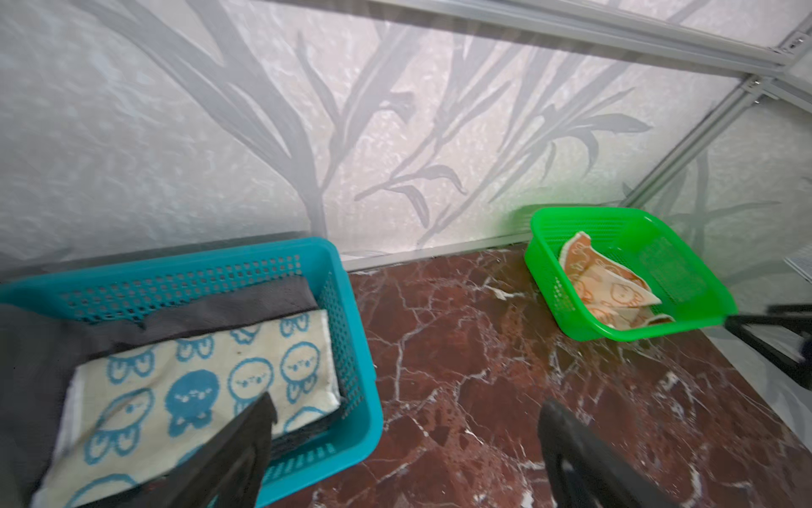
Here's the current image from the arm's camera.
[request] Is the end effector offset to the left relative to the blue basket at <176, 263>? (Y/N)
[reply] N
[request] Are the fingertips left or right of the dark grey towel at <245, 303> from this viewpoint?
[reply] right
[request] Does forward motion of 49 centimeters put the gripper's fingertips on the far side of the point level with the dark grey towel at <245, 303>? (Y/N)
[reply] Y
